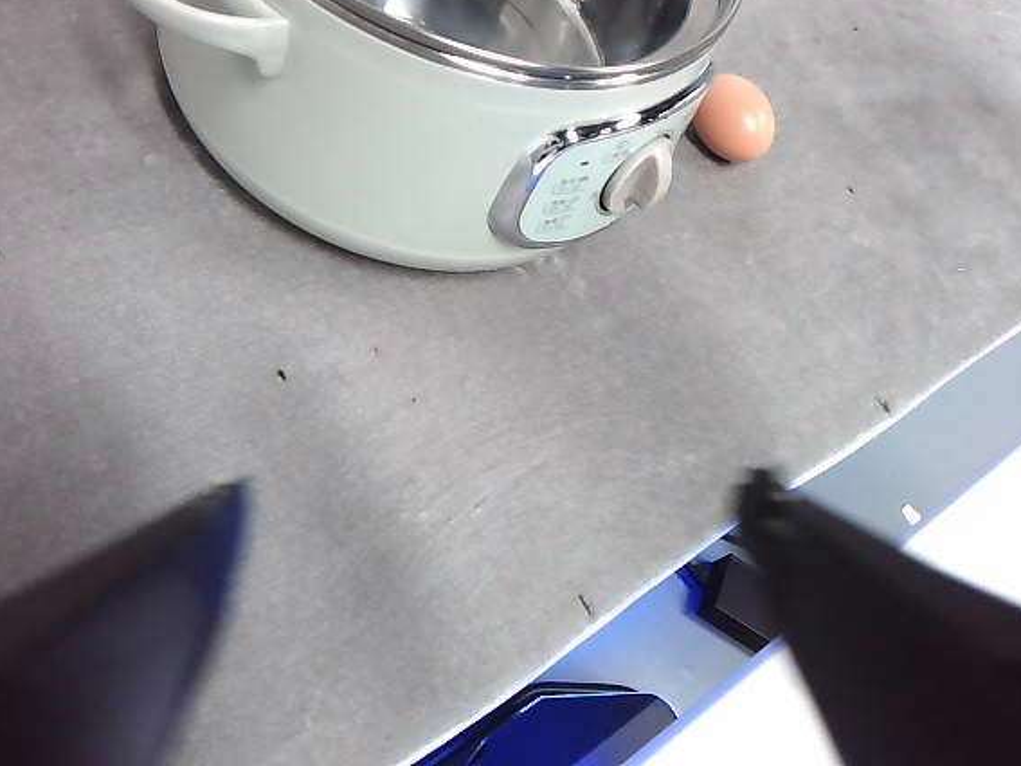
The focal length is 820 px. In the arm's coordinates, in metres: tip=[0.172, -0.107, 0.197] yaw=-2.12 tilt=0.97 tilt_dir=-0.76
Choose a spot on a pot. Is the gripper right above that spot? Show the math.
Pot: at (452, 85)
Going straight down, the gripper lands at: (336, 702)
Gap right in the picture ≈ 0.004 m
Gap up in the picture ≈ 0.174 m
Picture right, in the arm's axes = (cos(yaw), sin(yaw)) = (cos(-2.12), sin(-2.12)) = (-0.522, -0.853)
Picture up, in the arm's axes = (-sin(yaw), cos(yaw)) = (0.853, -0.522)
Move = gap right × picture right + gap up × picture up = 0.004 × (-0.522, -0.853) + 0.174 × (0.853, -0.522) = (0.146, -0.094) m
New position = tip + move = (0.172, -0.107) + (0.146, -0.094) = (0.318, -0.201) m
Distance to move = √(0.146² + (-0.094)²) = 0.174 m
Lined up (within 0.02 m)? 0.174 ≥ 0.02, so no
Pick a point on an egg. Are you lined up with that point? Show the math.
Egg: at (737, 116)
Going straight down, the gripper lands at: (336, 702)
Gap right in the picture ≈ 0.198 m
Gap up in the picture ≈ 0.325 m
Picture right, in the arm's axes = (cos(yaw), sin(yaw)) = (cos(-2.12), sin(-2.12)) = (-0.522, -0.853)
Picture up, in the arm's axes = (-sin(yaw), cos(yaw)) = (0.853, -0.522)
Move = gap right × picture right + gap up × picture up = 0.198 × (-0.522, -0.853) + 0.325 × (0.853, -0.522) = (0.174, -0.339) m
New position = tip + move = (0.172, -0.107) + (0.174, -0.339) = (0.346, -0.446) m
Distance to move = √(0.174² + (-0.339)²) = 0.381 m
Lined up (within 0.02 m)? 0.381 ≥ 0.02, so no
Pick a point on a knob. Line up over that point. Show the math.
Knob: at (640, 181)
Going straight down, the gripper lands at: (336, 702)
Gap right in the picture ≈ 0.096 m
Gap up in the picture ≈ 0.194 m
Picture right, in the arm's axes = (cos(yaw), sin(yaw)) = (cos(-2.12), sin(-2.12)) = (-0.522, -0.853)
Picture up, in the arm's axes = (-sin(yaw), cos(yaw)) = (0.853, -0.522)
Move = gap right × picture right + gap up × picture up = 0.096 × (-0.522, -0.853) + 0.194 × (0.853, -0.522) = (0.115, -0.183) m
New position = tip + move = (0.172, -0.107) + (0.115, -0.183) = (0.287, -0.290) m
Distance to move = √(0.115² + (-0.183)²) = 0.216 m
Lined up before the move (within 0.02 m)? 0.216 ≥ 0.02, so no
